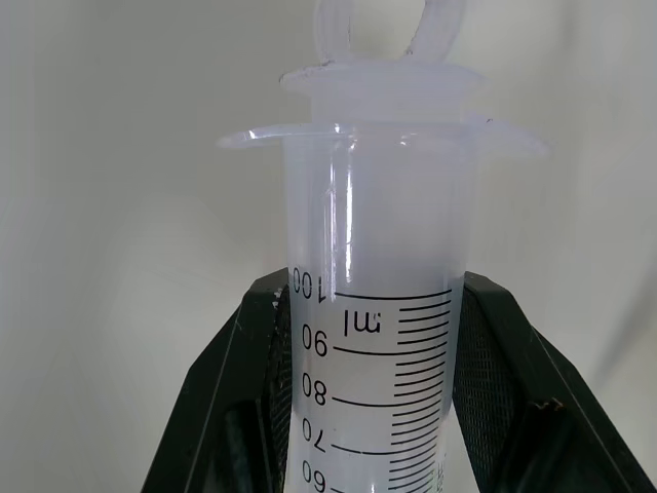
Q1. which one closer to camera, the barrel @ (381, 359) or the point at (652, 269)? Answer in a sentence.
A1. Looking at the barrel @ (381, 359) and the point at (652, 269), the camera sits closer to the barrel @ (381, 359).

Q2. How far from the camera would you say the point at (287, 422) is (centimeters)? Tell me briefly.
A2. The depth at the point at (287, 422) is 7.9 centimeters.

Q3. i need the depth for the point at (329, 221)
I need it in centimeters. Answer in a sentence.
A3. Looking through the camera, the point at (329, 221) is about 7.4 centimeters away.

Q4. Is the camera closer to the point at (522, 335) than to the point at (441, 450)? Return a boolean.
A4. True

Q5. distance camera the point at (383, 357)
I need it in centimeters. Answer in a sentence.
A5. The point at (383, 357) has a depth from the camera of 7.5 centimeters.

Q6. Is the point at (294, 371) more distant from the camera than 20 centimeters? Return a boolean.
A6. False

